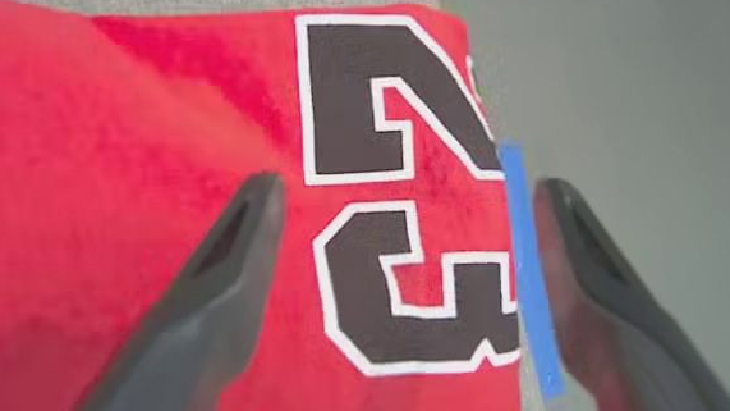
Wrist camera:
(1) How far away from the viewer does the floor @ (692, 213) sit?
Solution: 86.3 cm.
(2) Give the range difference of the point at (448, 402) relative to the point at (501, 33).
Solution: -62.5 cm.
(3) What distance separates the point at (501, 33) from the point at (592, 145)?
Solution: 19.0 cm.
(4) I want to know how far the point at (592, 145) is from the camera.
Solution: 81.4 cm.
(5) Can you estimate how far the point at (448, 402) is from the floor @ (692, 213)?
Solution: 80.0 cm.
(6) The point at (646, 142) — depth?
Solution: 86.3 cm.
